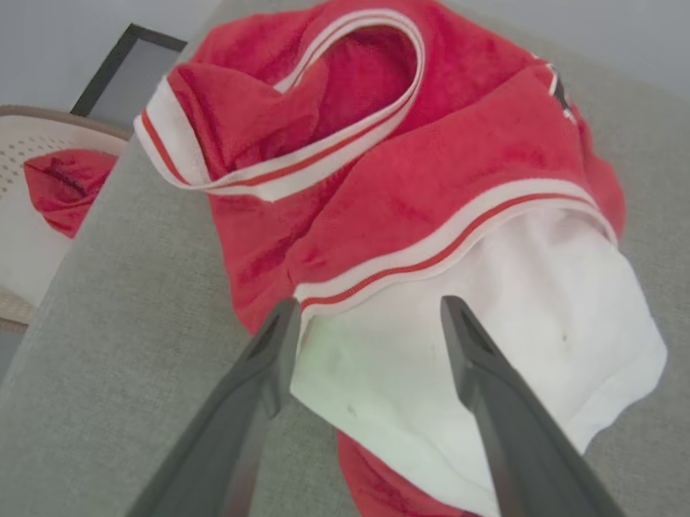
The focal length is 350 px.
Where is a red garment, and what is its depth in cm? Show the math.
Position in the image: (350, 113)
Edges: (195, 190), (565, 95)
Size in the image = √((565 - 195)² + (190 - 95)²) = 382 px
True size ≈ 15.5 cm
Distance from the camera = focal length × true size / size in the image = 350 × 15.5 / 382 = 14.2 cm
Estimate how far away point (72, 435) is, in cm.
15.8
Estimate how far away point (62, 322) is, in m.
0.171
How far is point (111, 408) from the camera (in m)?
0.162
